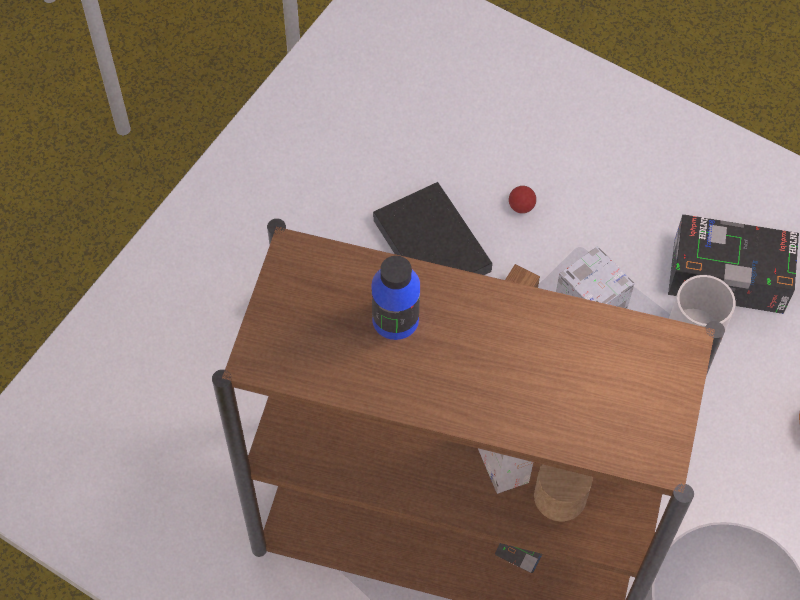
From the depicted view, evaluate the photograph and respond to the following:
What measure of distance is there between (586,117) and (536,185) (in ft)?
0.47

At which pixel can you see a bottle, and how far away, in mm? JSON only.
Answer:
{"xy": [395, 299], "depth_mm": 1467}

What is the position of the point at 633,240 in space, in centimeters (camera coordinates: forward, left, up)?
(217.4, -33.2, 8.4)

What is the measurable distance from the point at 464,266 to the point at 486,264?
31mm

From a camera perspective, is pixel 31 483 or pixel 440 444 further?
pixel 31 483

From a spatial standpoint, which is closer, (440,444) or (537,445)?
(537,445)

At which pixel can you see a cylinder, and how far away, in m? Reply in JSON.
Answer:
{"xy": [561, 493], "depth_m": 1.651}

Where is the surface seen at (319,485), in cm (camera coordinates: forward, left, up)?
(171.7, 9.0, -20.8)

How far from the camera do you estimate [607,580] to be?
1.92 m

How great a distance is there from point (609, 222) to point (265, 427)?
0.68 m

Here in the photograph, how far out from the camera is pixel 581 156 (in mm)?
2242

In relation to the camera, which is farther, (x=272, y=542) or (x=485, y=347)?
(x=272, y=542)

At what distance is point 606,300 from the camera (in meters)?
1.90

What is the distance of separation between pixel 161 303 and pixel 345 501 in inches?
20.97

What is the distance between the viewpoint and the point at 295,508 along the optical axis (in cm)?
196.1

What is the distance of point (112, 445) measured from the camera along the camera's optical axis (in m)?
2.02

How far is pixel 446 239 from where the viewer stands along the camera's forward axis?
84.34 inches

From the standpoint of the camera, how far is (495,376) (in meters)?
1.51

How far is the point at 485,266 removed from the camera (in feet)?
6.96
